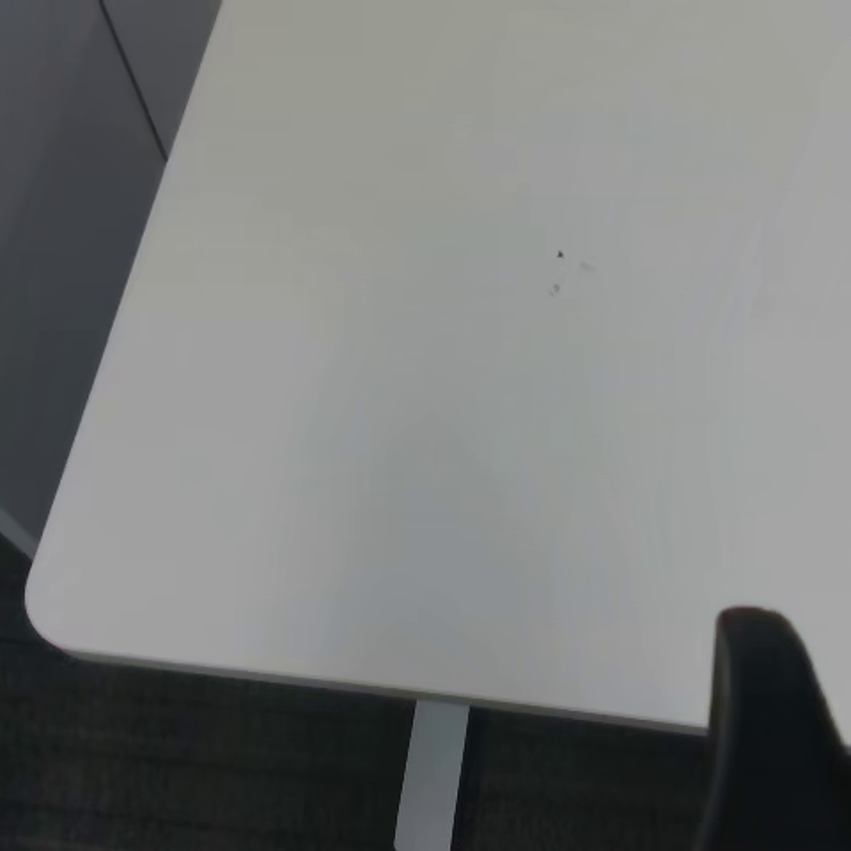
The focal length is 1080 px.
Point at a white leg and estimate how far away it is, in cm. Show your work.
Position in the image: (429, 782)
Endpoints: (405, 773), (458, 781)
Apparent size = sqrt((458 - 405)**2 + (781 - 773)**2) = 54 px
True size ~ 6.6 cm
Depth = focal length * true size / apparent size = 1080 * 6.6 / 54 = 132.0 cm
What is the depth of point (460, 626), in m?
0.486
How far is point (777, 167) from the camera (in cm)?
59.6
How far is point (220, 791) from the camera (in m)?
1.364
